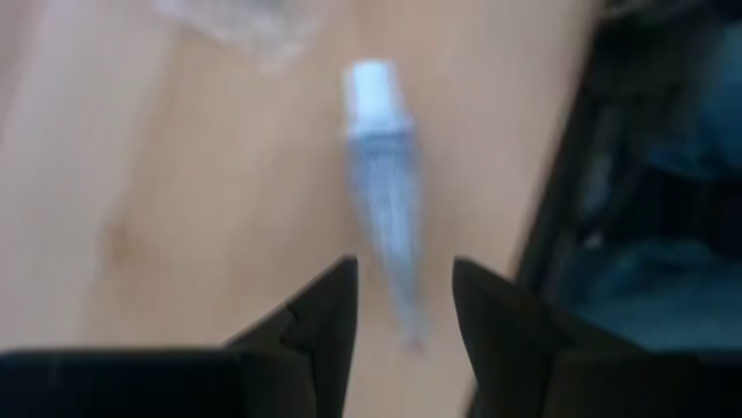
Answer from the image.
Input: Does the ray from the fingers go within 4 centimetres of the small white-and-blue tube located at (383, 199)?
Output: Yes
